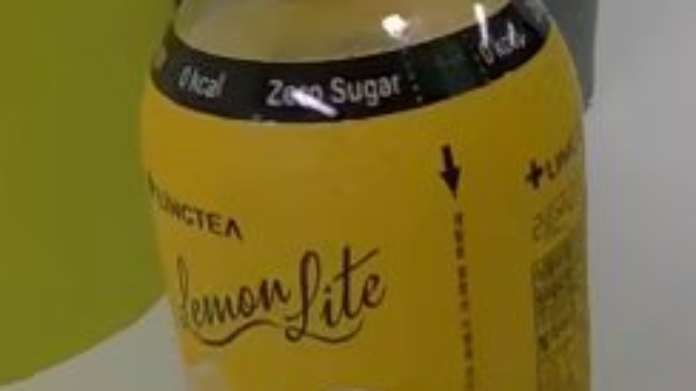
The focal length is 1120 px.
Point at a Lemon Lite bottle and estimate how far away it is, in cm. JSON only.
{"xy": [369, 195], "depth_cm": 13.3}
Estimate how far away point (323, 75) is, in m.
0.133
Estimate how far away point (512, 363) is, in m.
0.148
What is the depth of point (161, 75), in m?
0.146
